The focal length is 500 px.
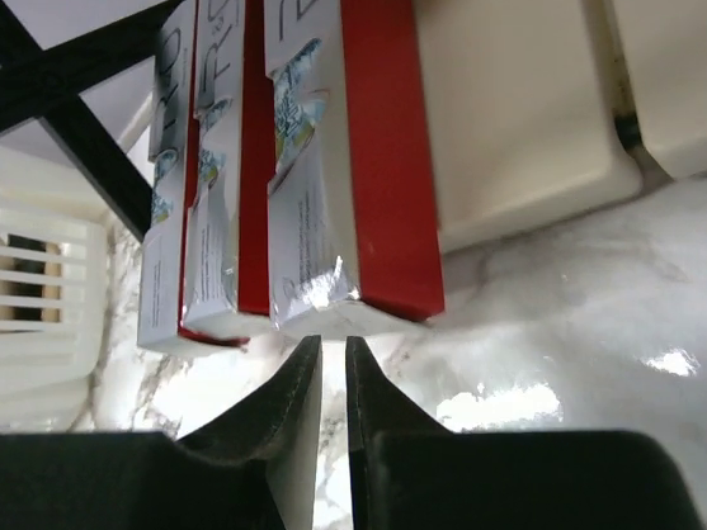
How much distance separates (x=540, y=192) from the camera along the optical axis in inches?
5.91

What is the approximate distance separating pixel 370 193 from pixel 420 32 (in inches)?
3.19

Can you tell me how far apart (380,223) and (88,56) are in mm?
228

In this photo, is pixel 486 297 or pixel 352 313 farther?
pixel 486 297

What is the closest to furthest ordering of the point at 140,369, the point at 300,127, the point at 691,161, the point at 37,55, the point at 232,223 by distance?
the point at 691,161 → the point at 300,127 → the point at 232,223 → the point at 37,55 → the point at 140,369

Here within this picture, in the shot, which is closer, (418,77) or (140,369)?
(418,77)

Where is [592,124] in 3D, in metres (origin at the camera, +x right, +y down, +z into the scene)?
(0.068, -0.040, 0.141)

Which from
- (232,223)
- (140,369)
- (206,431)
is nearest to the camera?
(206,431)

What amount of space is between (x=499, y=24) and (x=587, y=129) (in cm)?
5.3

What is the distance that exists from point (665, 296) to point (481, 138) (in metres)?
0.07

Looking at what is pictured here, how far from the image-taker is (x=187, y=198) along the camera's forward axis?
237 mm

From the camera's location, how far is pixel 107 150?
286 millimetres

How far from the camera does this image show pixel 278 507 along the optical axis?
0.236ft

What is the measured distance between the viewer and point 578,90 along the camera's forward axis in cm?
14.6

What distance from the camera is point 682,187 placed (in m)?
0.14

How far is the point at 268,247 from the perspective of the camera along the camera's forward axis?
177mm

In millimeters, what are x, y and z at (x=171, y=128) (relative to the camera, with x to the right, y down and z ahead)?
(-94, -71, 260)

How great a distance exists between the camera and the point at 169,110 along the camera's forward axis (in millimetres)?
266

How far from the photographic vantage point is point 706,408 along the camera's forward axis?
134mm

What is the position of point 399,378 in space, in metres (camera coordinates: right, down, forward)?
(0.020, 0.049, 0.215)

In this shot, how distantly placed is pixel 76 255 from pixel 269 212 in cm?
38.2

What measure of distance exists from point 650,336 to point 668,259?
23 millimetres

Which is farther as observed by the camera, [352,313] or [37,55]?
[37,55]
